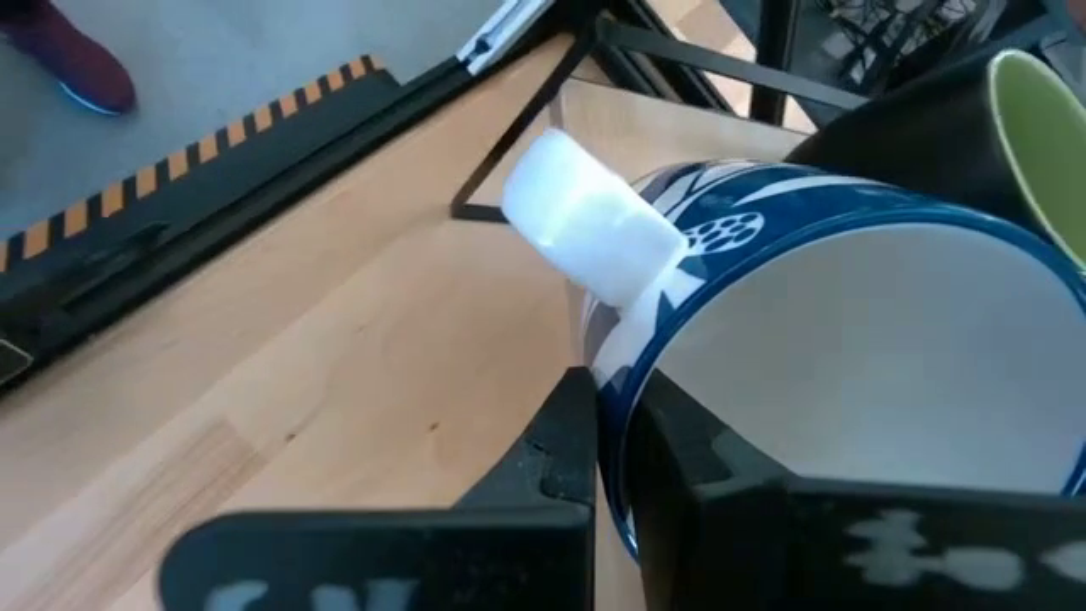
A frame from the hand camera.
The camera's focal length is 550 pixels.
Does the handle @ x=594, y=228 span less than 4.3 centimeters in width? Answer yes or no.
yes
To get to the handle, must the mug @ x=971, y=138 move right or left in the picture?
left
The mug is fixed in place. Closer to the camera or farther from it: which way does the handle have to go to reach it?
farther
